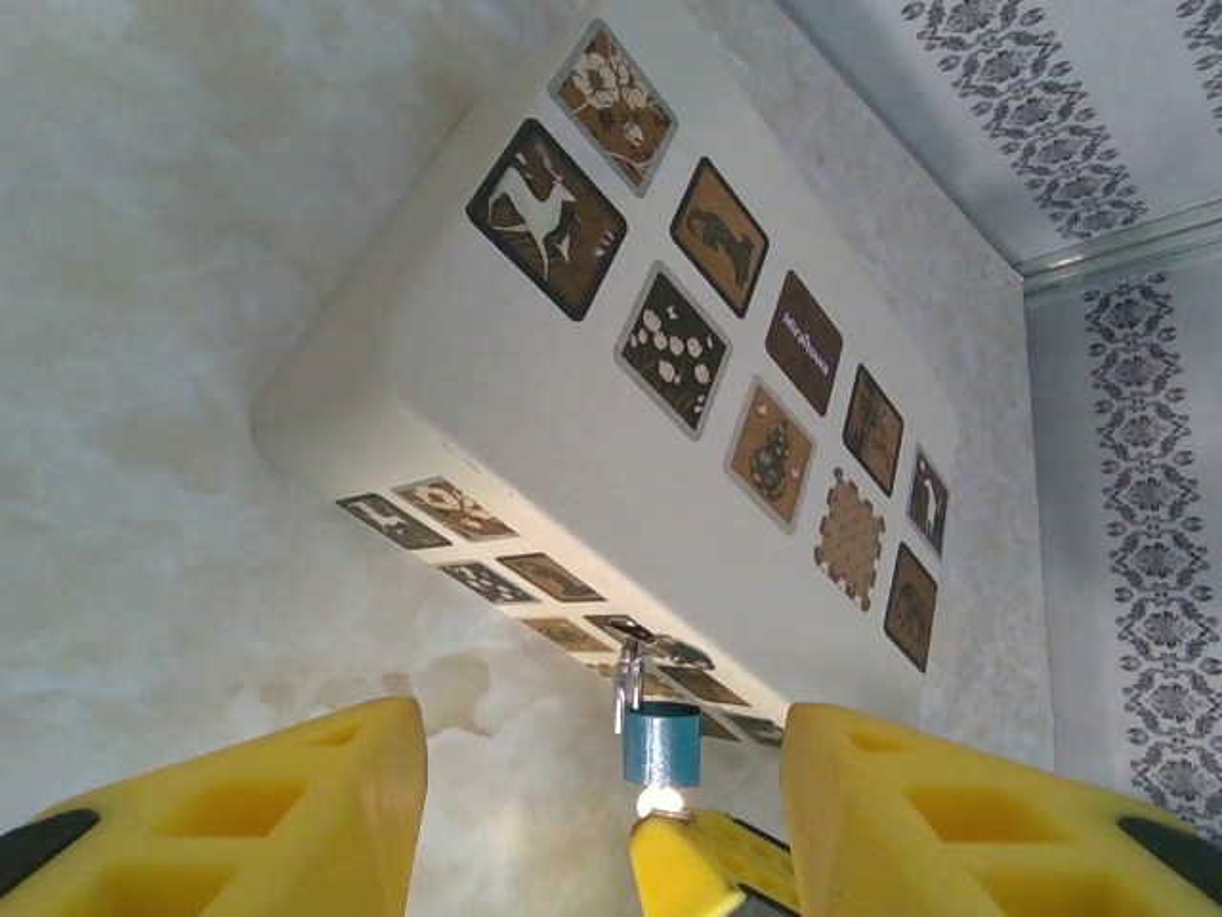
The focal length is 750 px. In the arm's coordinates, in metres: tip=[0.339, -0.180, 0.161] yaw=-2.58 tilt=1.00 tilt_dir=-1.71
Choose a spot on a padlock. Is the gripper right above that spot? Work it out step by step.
Padlock: pixel (665, 747)
Where the gripper would land: (203, 689)
Offset right in the image ≈ 0.120 m
Offset up in the image ≈ -0.018 m
Image right, in the arm's axes = (cos(yaw), sin(yaw)) = (cos(-2.58), sin(-2.58)) = (-0.846, -0.533)
Image up, in the arm's axes = (-sin(yaw), cos(yaw)) = (0.533, -0.846)
Move = offset right × image right + offset up × image up = 0.120 × (-0.846, -0.533) + (-0.018) × (0.533, -0.846) = (-0.111, -0.049) m
Target = tip + move = (0.339, -0.180) + (-0.111, -0.049) = (0.228, -0.229) m
Distance to move = √((-0.111)² + (-0.049)²) = 0.121 m
Lined up (within 0.02 m)? 0.121 ≥ 0.02, so no
